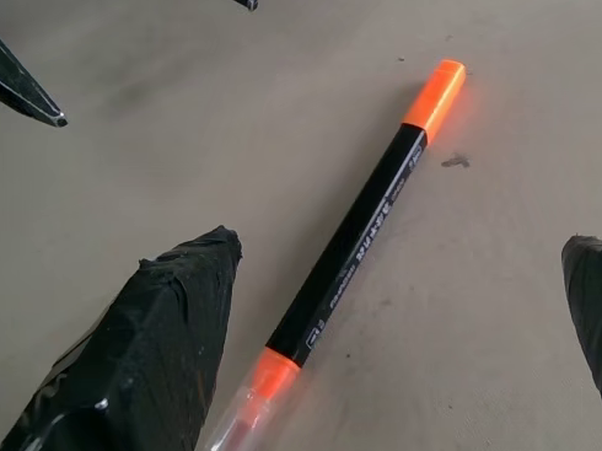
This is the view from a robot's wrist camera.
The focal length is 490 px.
Looking through the camera, which side of the orange cap located at (x=426, y=113) does the pen located at (x=238, y=435) not sit on, right or left?
Right.
If you removed whichever of the orange cap located at (x=426, y=113) or the pen located at (x=238, y=435) is further left in the image, which would remain?
The orange cap.
